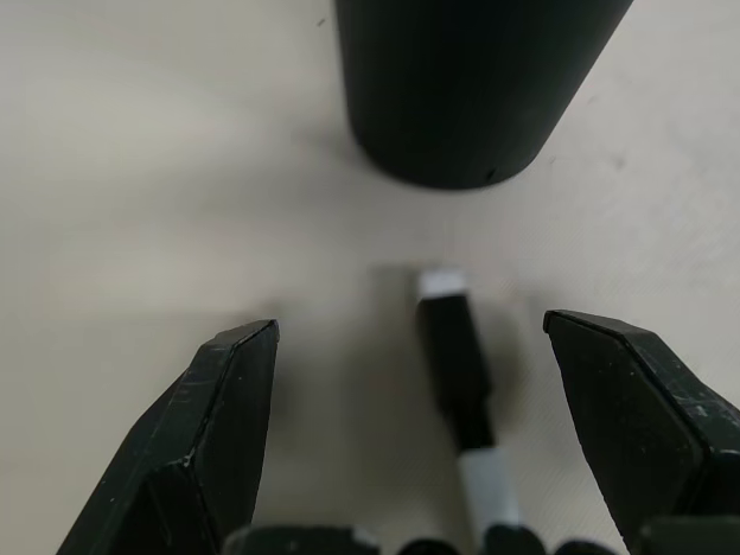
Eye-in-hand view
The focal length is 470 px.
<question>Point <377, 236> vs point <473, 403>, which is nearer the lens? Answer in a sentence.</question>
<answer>In this photo, of point <377, 236> and point <473, 403>, the one closer to the camera is point <473, 403>.</answer>
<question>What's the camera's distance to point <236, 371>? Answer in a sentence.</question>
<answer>The distance from the camera to point <236, 371> comes out to 0.074 m.</answer>
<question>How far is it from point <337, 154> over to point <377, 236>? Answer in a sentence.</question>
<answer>Measured in 3D, the distance from point <337, 154> to point <377, 236> is 0.030 m.</answer>
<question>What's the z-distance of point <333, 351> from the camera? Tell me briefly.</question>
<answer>The z-distance from the camera to point <333, 351> is 0.116 m.</answer>
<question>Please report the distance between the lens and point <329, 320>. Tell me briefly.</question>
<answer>The distance from the camera to point <329, 320> is 0.119 m.</answer>
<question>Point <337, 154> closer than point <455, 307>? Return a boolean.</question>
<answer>False</answer>
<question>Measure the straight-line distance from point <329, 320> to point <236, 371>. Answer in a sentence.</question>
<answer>In the real scene, point <329, 320> and point <236, 371> are separated by 0.047 m, point to point.</answer>
